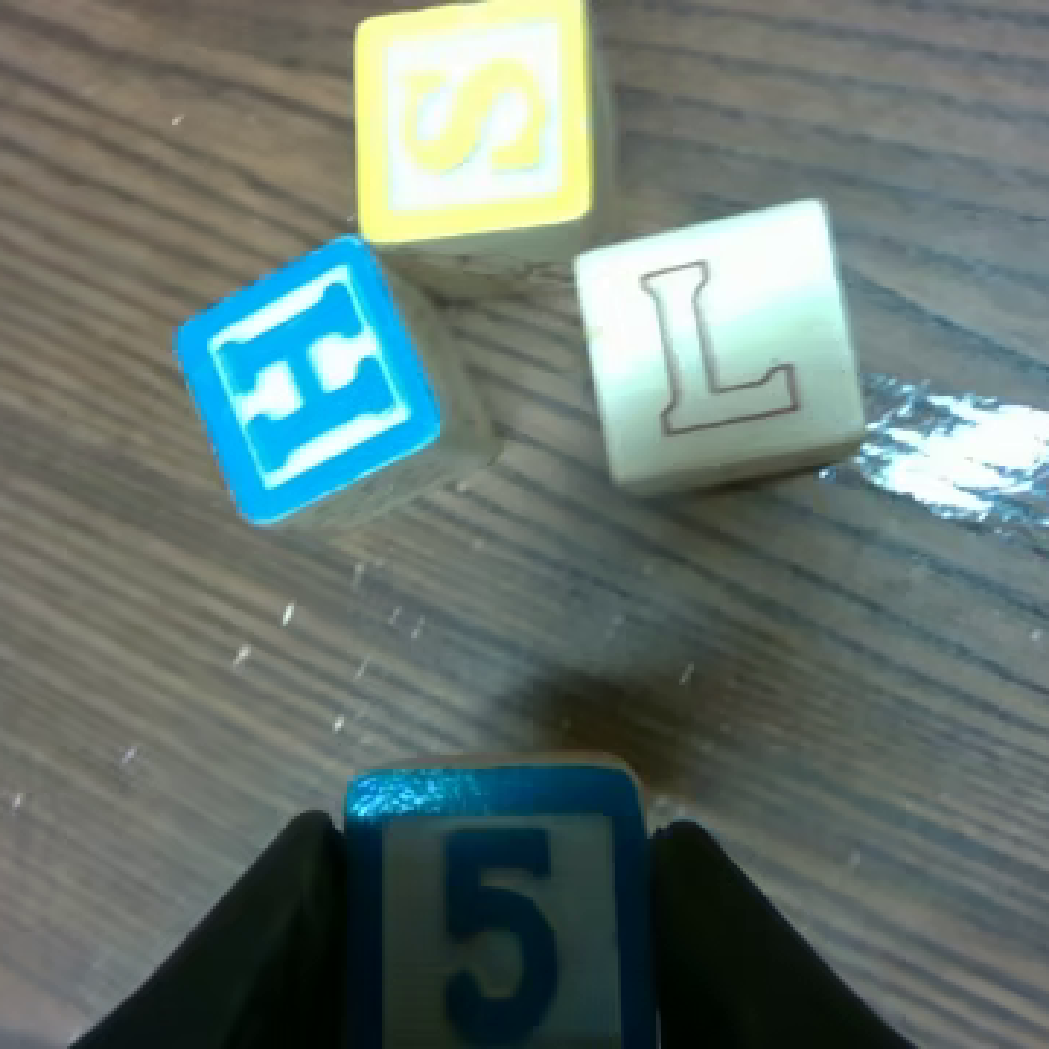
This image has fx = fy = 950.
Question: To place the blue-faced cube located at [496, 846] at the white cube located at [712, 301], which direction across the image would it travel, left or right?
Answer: Right.

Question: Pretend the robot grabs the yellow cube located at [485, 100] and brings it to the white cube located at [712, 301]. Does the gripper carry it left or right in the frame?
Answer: Right.

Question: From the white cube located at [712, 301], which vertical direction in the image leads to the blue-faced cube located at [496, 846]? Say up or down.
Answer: Down.

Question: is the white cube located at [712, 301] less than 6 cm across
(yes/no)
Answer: Yes.

